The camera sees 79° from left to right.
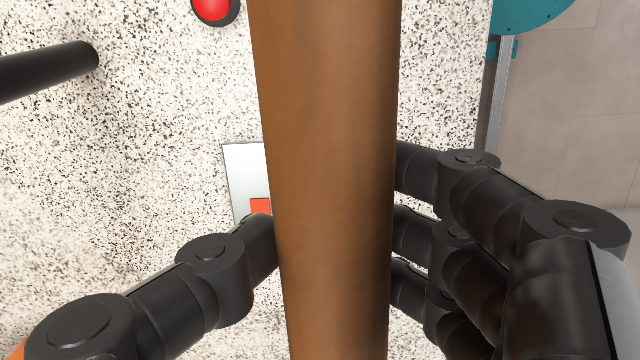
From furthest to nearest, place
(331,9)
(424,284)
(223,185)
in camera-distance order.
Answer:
1. (223,185)
2. (424,284)
3. (331,9)

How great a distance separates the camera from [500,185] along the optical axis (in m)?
0.09

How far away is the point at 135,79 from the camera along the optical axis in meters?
0.46

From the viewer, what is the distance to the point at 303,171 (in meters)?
0.09

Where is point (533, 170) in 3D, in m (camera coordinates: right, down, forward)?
(0.824, -0.037, 1.509)

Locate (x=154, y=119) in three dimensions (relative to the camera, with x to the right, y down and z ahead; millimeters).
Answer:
(-202, -74, 476)

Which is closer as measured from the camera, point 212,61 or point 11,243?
point 212,61

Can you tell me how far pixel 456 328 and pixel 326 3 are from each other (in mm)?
93

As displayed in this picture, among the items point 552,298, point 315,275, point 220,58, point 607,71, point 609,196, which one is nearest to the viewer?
point 552,298

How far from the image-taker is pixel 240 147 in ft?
1.59

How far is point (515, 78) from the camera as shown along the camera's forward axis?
135.4 centimetres

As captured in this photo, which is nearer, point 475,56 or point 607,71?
point 475,56

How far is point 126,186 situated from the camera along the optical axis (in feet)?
1.69

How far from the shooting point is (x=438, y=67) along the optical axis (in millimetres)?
453

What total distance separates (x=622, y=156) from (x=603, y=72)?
359 mm

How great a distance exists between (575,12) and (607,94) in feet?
1.08

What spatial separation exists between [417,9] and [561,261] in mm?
420

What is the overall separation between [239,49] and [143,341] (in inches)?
15.85

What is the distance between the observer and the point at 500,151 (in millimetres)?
1473

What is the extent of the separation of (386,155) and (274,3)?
43mm

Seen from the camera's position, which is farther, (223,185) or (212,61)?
(223,185)

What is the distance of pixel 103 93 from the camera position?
0.46m

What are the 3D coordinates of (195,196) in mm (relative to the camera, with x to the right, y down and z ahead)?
(-167, 22, 523)
